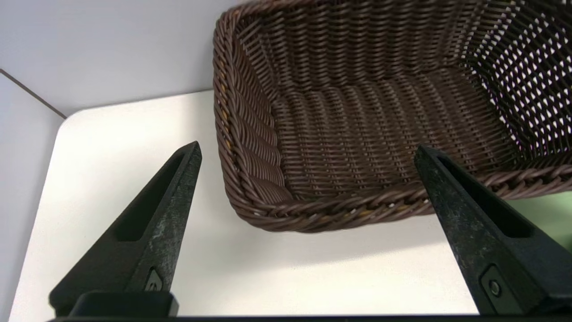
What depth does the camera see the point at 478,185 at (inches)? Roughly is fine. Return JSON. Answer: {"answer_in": 4}
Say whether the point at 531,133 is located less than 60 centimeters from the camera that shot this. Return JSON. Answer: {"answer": true}
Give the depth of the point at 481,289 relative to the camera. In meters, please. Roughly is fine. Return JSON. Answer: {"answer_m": 0.08}
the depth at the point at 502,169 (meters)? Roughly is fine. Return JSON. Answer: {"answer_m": 0.27}
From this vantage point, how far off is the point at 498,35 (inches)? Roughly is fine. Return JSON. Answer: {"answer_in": 11}
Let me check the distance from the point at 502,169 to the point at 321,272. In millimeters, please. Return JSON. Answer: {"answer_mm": 194}
